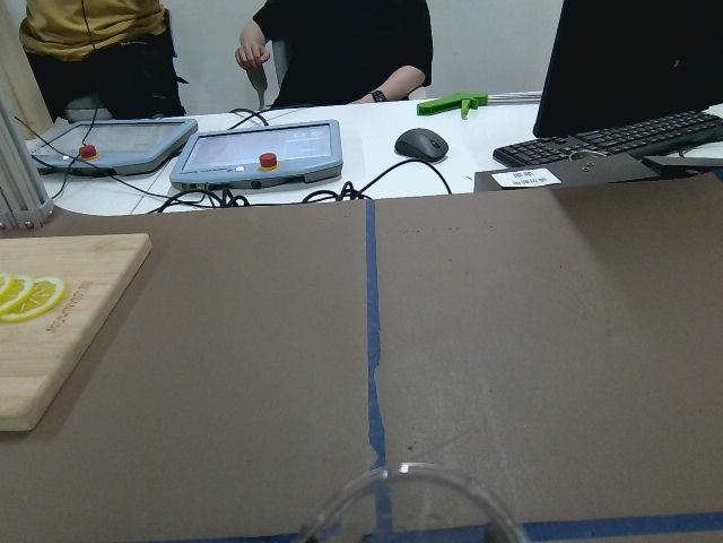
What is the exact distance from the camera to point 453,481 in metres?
0.31

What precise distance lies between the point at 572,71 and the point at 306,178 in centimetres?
44.5

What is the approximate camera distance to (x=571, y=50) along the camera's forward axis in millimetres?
572

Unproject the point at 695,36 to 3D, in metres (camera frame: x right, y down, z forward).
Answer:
(0.396, -0.277, 0.619)

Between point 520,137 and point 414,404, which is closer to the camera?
point 414,404

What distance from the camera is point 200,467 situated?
12.96 inches

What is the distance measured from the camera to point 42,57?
147.2cm

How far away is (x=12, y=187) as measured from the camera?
56.2 centimetres

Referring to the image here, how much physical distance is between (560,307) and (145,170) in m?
0.81

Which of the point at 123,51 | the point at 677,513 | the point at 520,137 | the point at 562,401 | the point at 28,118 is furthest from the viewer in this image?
the point at 123,51

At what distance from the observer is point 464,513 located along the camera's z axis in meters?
0.29

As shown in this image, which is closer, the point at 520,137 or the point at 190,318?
the point at 190,318

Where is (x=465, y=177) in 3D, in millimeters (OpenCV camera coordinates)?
(173, -155, 876)

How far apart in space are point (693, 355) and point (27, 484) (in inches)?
18.12

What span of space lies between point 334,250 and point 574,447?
0.29 m

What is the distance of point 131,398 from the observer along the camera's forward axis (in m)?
0.38

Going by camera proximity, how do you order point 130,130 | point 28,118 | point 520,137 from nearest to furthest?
1. point 520,137
2. point 130,130
3. point 28,118

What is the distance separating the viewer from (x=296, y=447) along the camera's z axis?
0.34 metres

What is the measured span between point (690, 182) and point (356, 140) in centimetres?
61.1

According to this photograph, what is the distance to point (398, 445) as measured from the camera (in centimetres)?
33.3

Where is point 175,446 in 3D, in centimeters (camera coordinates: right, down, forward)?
(-12.3, 11.6, 34.4)

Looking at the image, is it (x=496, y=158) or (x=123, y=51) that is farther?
(x=123, y=51)

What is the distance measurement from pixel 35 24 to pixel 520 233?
61.78 inches
